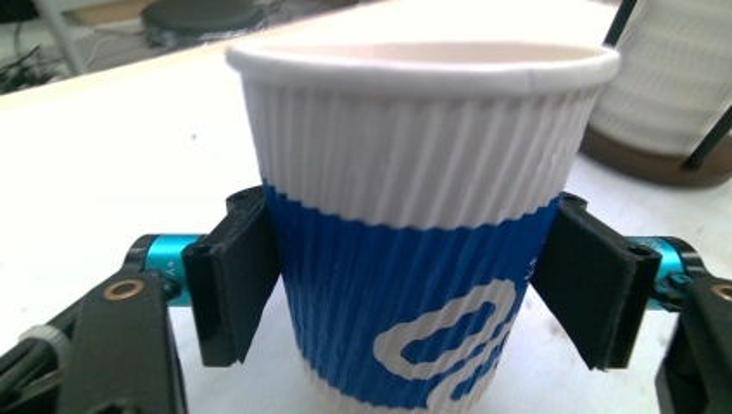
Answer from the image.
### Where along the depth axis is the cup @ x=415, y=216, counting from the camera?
Looks like 55 mm.

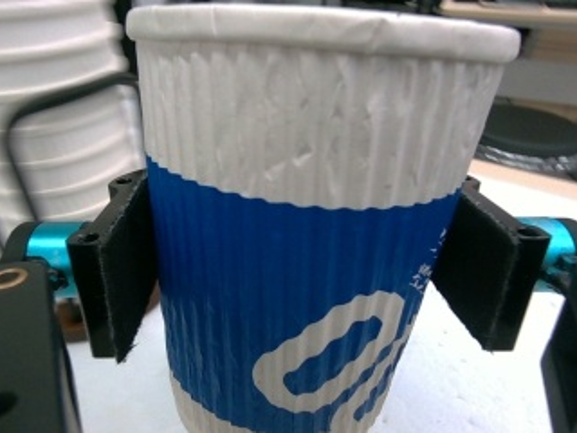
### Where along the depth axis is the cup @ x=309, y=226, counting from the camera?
Looks like 63 mm.

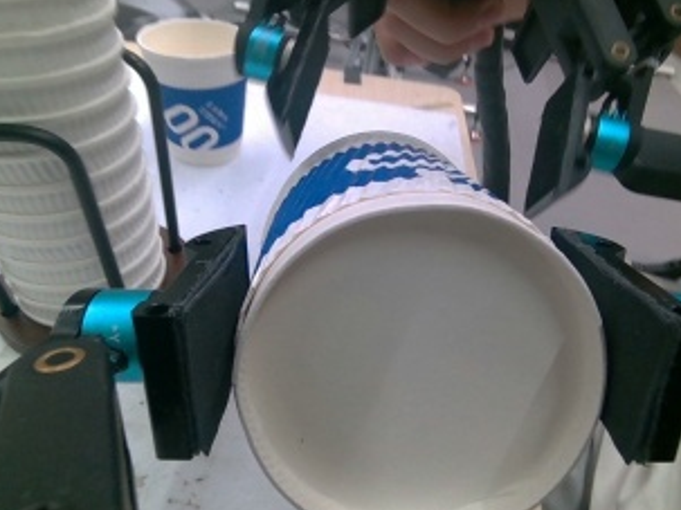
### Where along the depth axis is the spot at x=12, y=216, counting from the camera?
Looks like 207 mm.

